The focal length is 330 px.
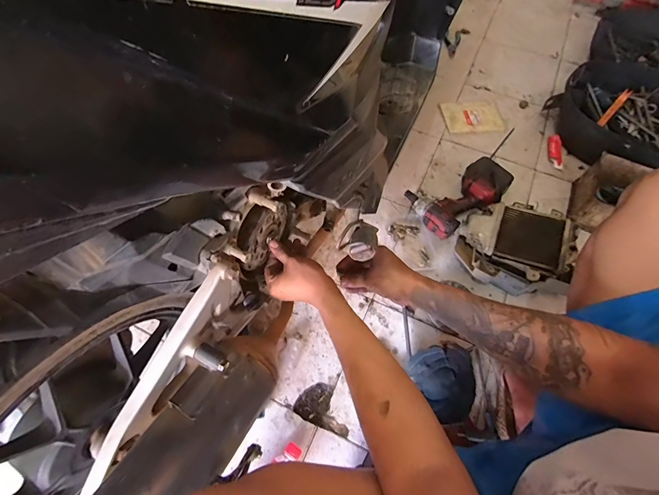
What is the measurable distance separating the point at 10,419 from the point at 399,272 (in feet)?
1.794

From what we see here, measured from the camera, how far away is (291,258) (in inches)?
19.57

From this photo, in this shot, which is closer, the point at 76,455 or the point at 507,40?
the point at 76,455

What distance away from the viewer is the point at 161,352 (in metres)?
0.409

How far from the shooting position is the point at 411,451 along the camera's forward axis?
34.5 centimetres

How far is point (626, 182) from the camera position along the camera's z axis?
3.021 feet

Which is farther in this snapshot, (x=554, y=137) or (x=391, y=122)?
(x=554, y=137)

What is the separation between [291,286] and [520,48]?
1.494 metres

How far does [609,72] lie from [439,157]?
64.6 centimetres

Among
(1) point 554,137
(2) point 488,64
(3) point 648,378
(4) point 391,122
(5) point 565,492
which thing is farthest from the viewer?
(2) point 488,64

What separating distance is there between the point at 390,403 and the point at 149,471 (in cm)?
27.8

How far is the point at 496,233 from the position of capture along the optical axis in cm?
79.2

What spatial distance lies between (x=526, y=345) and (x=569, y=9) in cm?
196.1

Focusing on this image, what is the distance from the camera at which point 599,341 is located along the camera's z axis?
35.9 centimetres

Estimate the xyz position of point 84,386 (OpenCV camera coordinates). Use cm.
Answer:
(-31.9, 18.1, 42.8)

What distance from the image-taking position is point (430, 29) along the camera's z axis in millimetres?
793

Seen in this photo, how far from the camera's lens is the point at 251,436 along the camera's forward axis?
67.8 cm

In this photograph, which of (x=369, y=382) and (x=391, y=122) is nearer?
(x=369, y=382)

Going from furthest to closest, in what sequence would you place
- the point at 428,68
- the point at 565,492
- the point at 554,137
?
the point at 554,137 > the point at 428,68 > the point at 565,492

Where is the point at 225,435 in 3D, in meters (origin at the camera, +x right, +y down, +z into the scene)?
(-0.133, 0.241, 0.422)

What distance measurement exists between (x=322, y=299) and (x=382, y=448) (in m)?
0.188

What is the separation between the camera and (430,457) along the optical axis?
34.1 centimetres

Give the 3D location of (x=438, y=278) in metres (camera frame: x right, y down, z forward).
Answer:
(0.278, 0.078, 0.840)
